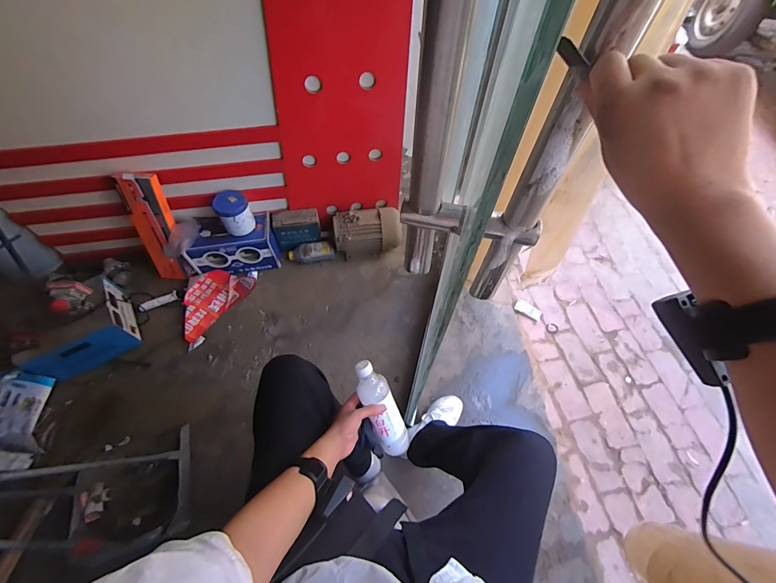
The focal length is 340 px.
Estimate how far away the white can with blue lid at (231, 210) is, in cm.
130.2
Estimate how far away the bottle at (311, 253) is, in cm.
147.3
